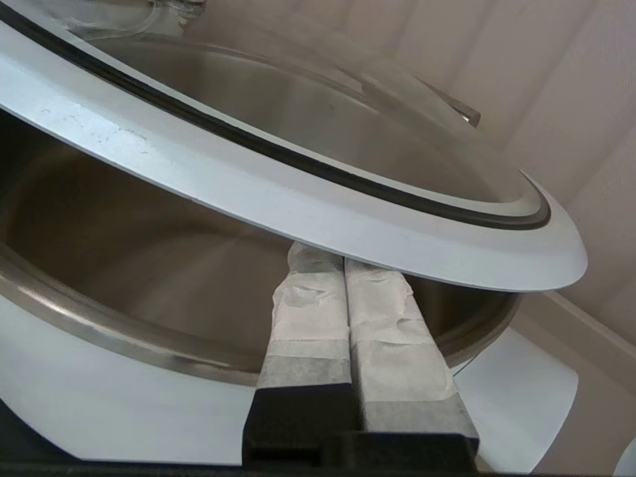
the spot at [536, 91] range from camera (millimeters): 379
the spot at [620, 87] range from camera (millimeters): 339
the spot at [550, 41] range from camera (millimeters): 365
the spot at [424, 34] range from camera (millimeters): 434
the spot at [619, 289] range from camera (millimeters): 364
